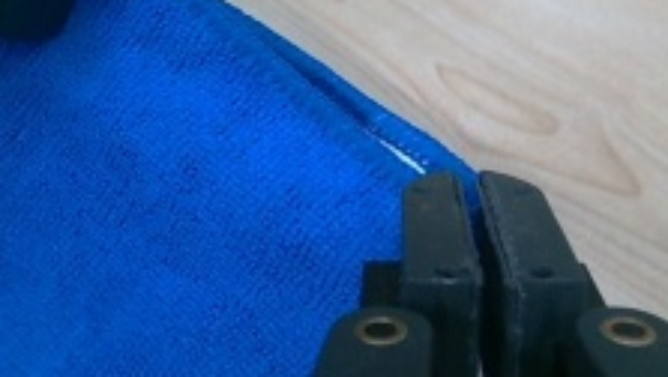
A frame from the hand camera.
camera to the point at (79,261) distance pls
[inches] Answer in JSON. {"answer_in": 5.7}
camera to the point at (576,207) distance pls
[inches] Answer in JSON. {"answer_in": 5.8}
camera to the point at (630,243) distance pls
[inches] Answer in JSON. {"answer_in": 5.6}
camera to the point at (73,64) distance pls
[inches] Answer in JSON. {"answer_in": 6.3}
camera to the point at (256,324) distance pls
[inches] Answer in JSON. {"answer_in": 5.1}
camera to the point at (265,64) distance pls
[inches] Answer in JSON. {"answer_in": 6.0}
